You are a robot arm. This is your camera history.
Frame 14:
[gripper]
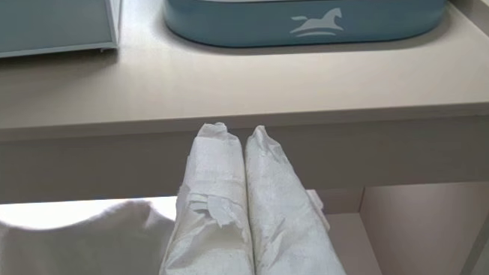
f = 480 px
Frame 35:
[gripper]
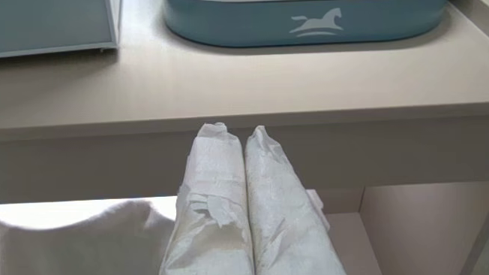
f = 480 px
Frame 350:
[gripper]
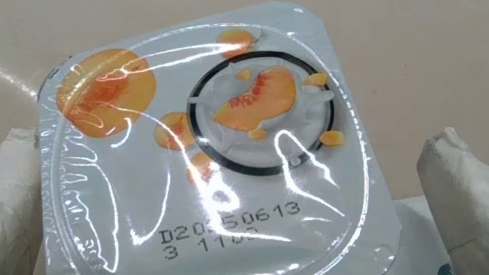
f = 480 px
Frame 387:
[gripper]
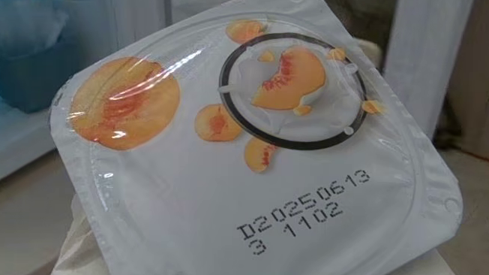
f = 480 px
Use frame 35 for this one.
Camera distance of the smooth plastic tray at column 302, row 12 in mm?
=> roughly 532 millimetres
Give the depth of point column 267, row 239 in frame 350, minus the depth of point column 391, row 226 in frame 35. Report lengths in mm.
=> -772 millimetres
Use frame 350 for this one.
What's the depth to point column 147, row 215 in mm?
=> roughly 93 millimetres
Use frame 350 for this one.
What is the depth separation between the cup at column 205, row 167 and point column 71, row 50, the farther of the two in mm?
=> roughly 92 millimetres
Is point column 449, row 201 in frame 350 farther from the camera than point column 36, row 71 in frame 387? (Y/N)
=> N
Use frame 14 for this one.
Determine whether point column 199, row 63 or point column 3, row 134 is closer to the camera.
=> point column 3, row 134
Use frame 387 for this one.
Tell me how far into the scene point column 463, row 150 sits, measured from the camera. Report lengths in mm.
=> roughly 1898 millimetres
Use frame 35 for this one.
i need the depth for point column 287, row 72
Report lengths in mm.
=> roughly 505 millimetres
